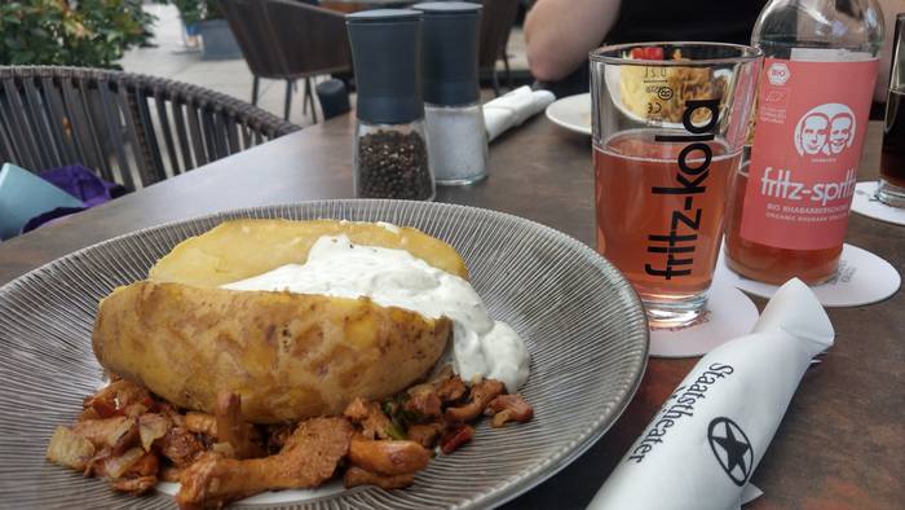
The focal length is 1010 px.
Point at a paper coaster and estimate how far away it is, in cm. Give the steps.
Location: (839, 289)
Edge pixels: (714, 277), (901, 278)
Size in the image = sqrt((901 - 714)^2 + (278 - 277)^2) = 187 px
Physical size: about 9.5 cm
Depth = focal length * physical size / size in the image = 1010 * 9.5 / 187 = 51.3 cm
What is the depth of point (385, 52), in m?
0.606
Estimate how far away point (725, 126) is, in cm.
45.9
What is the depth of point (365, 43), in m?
0.606
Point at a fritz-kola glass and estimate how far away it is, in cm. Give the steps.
Location: (669, 162)
Edge pixels: (658, 325), (676, 43)
Size in the image = sqrt((676 - 658)^2 + (325 - 43)^2) = 283 px
Physical size: about 13.1 cm
Depth = focal length * physical size / size in the image = 1010 * 13.1 / 283 = 46.8 cm
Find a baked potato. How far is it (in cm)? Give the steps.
Location: (268, 326)
Edge pixels: (95, 329), (449, 321)
Size in the image = sqrt((449 - 95)^2 + (329 - 321)^2) = 354 px
Physical size: about 14.1 cm
Depth = focal length * physical size / size in the image = 1010 * 14.1 / 354 = 40.2 cm
